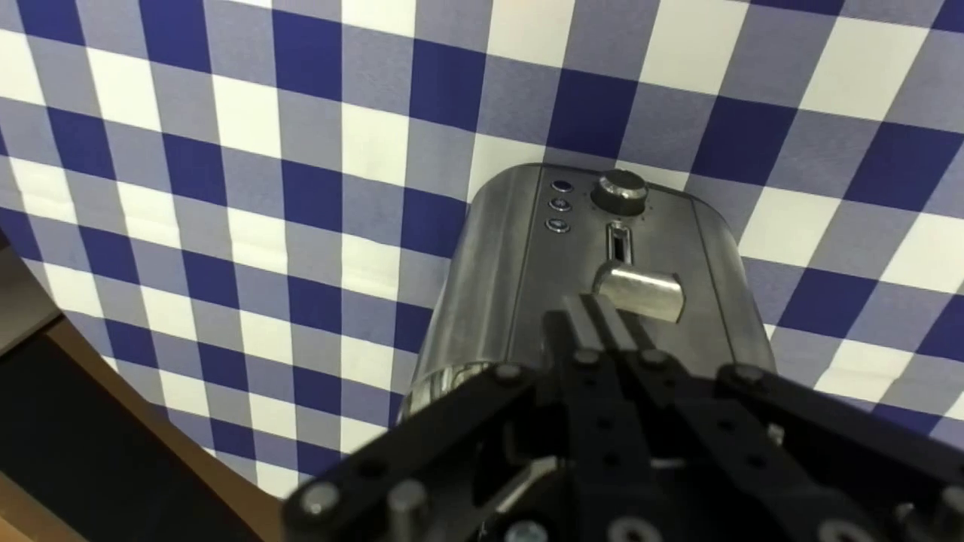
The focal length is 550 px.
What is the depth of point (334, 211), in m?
0.36
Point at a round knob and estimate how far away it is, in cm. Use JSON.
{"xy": [621, 193], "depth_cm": 26.2}
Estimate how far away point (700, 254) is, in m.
0.25
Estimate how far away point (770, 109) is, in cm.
28.5
